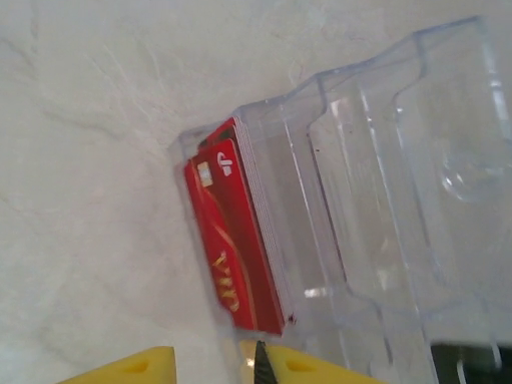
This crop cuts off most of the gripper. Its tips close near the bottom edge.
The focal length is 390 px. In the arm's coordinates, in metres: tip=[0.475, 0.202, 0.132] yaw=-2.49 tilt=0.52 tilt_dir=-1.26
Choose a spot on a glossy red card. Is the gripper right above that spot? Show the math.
Glossy red card: at (231, 242)
Going straight down, the gripper lands at: (176, 291)
Offset right in the image ~ 0.022 m
Offset up in the image ~ 0.027 m
Image right, in the arm's axes = (cos(yaw), sin(yaw)) = (cos(-2.49), sin(-2.49)) = (-0.795, -0.606)
Image up, in the arm's axes = (-sin(yaw), cos(yaw)) = (0.606, -0.795)
Move = offset right * image right + offset up * image up = 0.022 * (-0.795, -0.606) + 0.027 * (0.606, -0.795) = (-0.001, -0.035) m
New position = tip + move = (0.475, 0.202) + (-0.001, -0.035) = (0.474, 0.167) m
Length of the move = sqrt((-0.001)**2 + (-0.035)**2) = 0.035 m
Lined up (within 0.02 m)? 0.035 >= 0.02, so no
